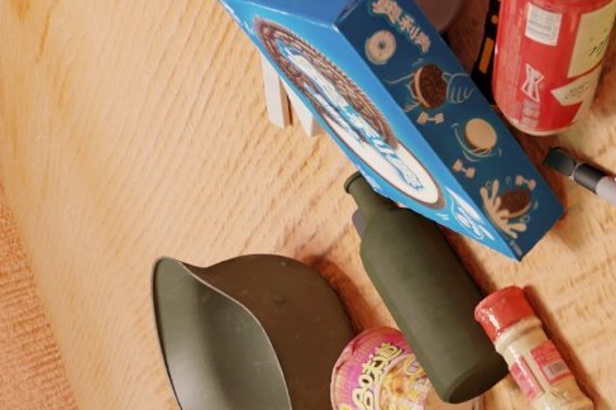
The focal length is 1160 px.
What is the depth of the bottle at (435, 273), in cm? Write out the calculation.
Endpoints: (357, 172), (488, 391)
Actual span: about 20.9 cm
Span in pixels = sqrt((488 - 357)^2 + (391 - 172)^2) = 255 px
Distance from the camera = focal length * actual span / span in pixels = 1160 * 20.9 / 255 = 95.1 cm
